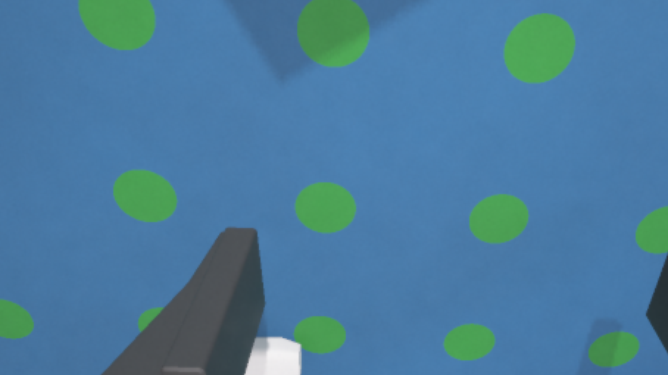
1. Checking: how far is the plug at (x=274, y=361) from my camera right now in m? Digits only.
0.170
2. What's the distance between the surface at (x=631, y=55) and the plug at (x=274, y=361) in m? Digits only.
0.132
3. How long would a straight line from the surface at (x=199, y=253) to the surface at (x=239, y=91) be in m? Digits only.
0.053
